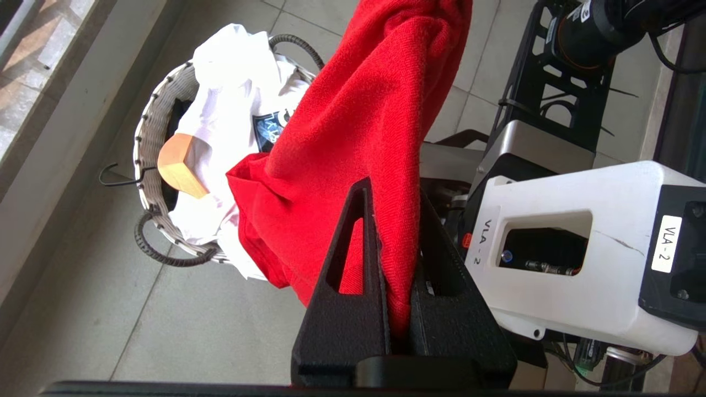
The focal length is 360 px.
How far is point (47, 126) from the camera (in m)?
0.692
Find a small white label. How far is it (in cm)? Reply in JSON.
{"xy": [665, 247], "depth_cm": 24.8}
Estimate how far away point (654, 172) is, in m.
0.270
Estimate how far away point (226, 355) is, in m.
0.915
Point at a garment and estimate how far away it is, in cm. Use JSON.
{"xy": [253, 87], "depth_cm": 63.5}
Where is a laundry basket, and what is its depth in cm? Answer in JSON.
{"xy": [177, 87], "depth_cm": 65.1}
